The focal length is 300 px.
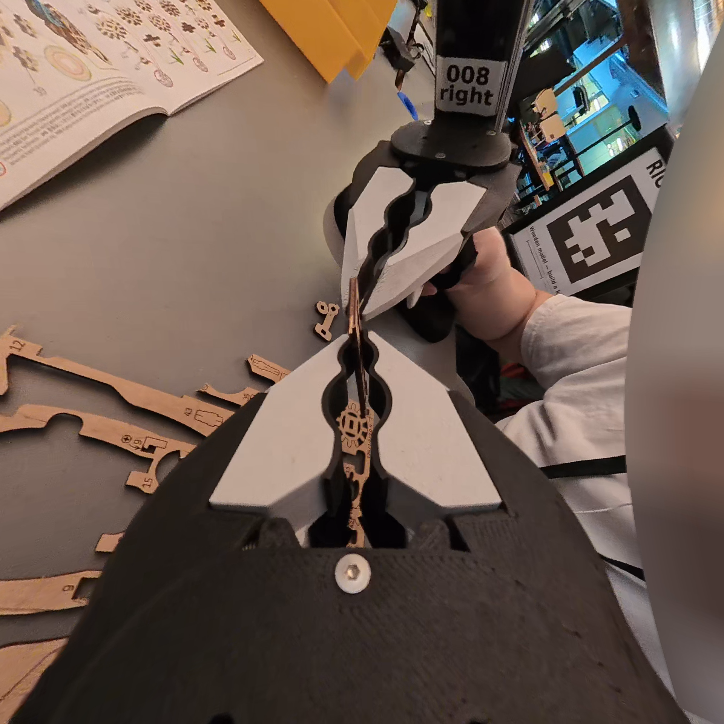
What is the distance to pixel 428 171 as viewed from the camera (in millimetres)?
181

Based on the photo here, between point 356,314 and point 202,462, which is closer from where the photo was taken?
point 202,462

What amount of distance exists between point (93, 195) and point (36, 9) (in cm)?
8.2

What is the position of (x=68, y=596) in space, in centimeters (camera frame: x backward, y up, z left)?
(-9.7, -7.5, 9.4)

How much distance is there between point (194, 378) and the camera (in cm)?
14.8

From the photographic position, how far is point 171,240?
6.36 inches

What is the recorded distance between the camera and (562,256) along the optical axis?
656mm

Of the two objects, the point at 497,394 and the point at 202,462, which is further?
the point at 497,394

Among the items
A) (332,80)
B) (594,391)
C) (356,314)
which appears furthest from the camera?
(332,80)

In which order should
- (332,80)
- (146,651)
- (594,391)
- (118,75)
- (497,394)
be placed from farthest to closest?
(497,394) → (332,80) → (594,391) → (118,75) → (146,651)

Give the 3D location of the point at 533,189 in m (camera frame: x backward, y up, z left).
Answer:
(-4.209, 2.385, -2.370)

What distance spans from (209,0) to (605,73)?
7.050 m

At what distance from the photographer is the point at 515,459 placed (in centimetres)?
7.4

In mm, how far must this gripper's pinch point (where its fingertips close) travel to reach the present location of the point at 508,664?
126

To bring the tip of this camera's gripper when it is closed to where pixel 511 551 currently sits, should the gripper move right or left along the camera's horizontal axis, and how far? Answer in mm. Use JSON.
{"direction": "right", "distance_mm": 28}

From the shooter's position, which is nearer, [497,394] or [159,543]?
[159,543]

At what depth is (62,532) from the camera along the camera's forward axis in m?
0.102

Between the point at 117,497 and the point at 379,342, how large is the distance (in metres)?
0.116

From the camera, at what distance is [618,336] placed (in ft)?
1.066

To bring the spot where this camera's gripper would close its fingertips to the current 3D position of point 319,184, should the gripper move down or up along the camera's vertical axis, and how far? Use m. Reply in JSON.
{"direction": "up", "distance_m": 0.148}

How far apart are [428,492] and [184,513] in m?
0.051

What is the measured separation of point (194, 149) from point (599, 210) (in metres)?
0.738

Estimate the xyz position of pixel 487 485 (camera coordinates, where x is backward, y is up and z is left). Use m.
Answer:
(-0.068, -0.028, -0.028)

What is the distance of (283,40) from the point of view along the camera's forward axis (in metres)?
0.311

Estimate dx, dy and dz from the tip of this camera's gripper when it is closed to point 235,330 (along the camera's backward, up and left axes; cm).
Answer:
(-1.9, 0.4, 7.1)

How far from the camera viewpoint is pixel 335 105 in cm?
35.0

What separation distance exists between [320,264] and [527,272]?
641mm
